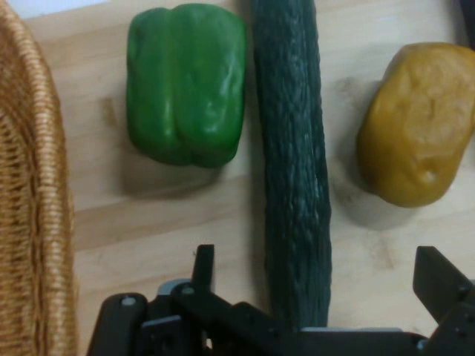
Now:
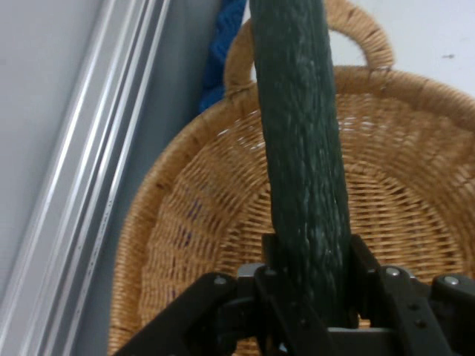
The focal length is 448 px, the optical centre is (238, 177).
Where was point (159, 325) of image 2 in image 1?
on the gripper
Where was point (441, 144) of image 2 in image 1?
out of view
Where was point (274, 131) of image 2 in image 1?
moved
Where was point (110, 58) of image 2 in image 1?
out of view
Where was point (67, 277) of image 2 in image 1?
out of view
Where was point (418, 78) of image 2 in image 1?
out of view
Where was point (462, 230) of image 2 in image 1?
[19, 148]
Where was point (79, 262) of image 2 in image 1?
out of view
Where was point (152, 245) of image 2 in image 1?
out of view
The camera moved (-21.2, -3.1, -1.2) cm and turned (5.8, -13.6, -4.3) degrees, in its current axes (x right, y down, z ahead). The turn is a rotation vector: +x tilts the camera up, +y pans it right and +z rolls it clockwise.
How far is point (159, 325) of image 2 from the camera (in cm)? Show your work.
In image 1: it moves with the camera, so can't triangulate
Depth by eye ≈ 11.2 cm
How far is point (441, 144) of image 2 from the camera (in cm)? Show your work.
In image 1: out of view, so can't triangulate
Depth by eye ≈ 30.6 cm
